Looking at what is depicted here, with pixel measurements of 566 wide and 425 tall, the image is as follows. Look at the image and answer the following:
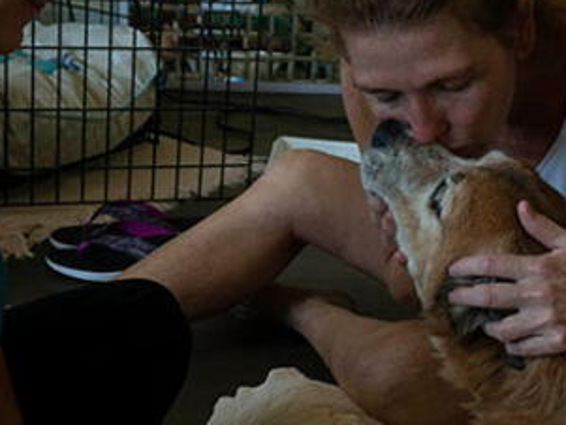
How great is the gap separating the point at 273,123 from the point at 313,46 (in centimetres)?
68

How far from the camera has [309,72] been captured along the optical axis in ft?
16.1

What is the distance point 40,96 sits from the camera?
3.29 m

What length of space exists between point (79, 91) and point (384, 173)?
6.66 ft

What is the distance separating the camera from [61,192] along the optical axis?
3.20 m

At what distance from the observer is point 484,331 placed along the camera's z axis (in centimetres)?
128

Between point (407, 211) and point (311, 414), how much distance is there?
1.92 ft

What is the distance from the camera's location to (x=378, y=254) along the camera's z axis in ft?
6.77

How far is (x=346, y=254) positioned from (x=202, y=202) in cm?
116

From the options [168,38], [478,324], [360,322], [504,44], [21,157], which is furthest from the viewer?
[168,38]

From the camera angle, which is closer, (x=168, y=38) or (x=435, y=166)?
(x=435, y=166)

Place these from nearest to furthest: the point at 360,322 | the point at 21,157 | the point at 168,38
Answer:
1. the point at 360,322
2. the point at 21,157
3. the point at 168,38

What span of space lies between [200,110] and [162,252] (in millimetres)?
1986

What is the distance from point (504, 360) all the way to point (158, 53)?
8.61 feet

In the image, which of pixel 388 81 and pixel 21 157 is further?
pixel 21 157

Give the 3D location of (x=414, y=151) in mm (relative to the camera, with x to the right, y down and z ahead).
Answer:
(186, -87, 1508)

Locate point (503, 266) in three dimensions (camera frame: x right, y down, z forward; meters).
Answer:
(0.26, 0.06, 1.24)

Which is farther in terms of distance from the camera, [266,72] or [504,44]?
[266,72]

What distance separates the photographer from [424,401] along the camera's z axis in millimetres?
1848

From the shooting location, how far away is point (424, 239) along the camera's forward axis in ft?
4.69

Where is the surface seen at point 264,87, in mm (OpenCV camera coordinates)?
(-79, -549, 4762)

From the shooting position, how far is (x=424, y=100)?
150cm

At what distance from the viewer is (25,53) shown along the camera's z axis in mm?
3639
